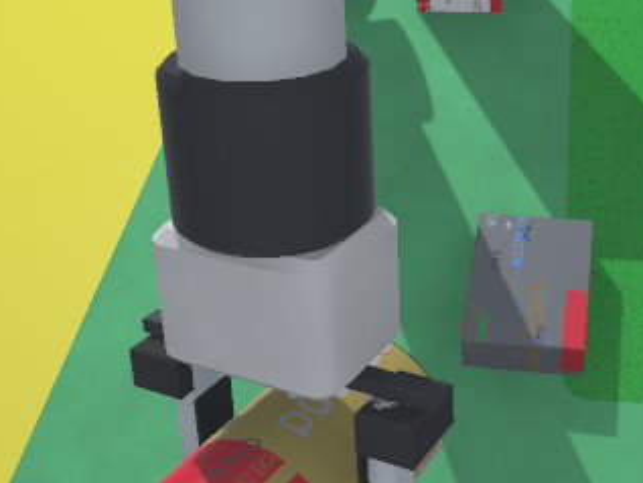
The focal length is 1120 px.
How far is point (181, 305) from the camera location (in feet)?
1.225

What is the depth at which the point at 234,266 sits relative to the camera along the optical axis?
1.161 ft

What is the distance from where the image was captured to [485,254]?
651 millimetres

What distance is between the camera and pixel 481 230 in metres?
0.662

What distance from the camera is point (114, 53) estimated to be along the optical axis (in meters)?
1.975

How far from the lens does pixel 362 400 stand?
0.413 meters

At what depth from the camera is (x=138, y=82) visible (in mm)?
1925
